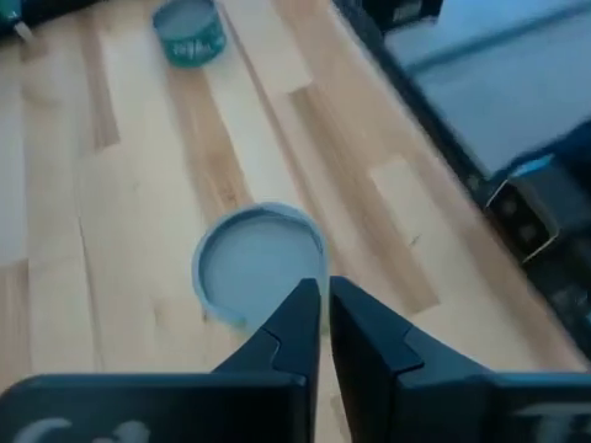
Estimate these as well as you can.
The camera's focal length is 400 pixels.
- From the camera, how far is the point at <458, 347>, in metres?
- 0.230 metres
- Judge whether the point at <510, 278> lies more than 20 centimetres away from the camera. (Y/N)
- Y
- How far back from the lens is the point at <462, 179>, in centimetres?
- 27.6 centimetres
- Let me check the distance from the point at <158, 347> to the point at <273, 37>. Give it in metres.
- 0.281 metres
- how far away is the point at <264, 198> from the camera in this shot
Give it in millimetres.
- 289 millimetres
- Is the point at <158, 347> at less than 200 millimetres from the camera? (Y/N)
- N
